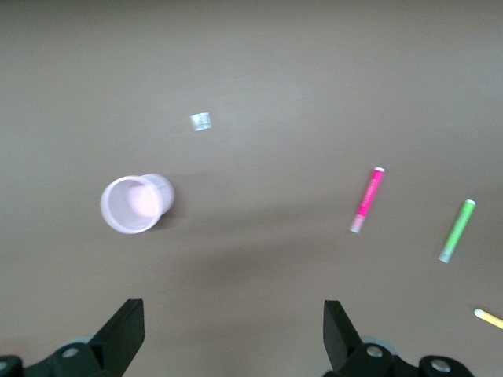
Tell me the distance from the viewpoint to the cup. 56.0 cm
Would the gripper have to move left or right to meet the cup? left
